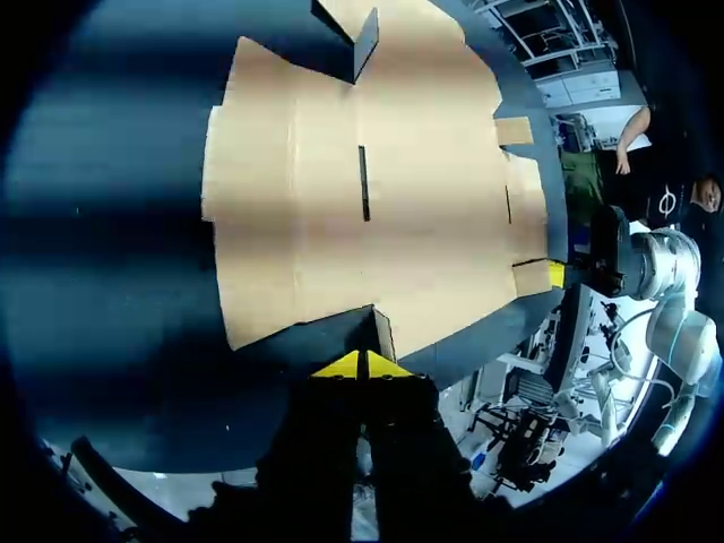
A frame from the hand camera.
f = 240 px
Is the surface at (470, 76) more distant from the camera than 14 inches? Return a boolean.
False
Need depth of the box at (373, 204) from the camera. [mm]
About 130 millimetres
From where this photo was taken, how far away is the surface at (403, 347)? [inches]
About 5.7 inches
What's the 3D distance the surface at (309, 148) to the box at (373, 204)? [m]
About 0.047 metres
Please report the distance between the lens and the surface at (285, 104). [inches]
About 3.8 inches
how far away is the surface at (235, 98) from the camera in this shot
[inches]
About 3.3 inches
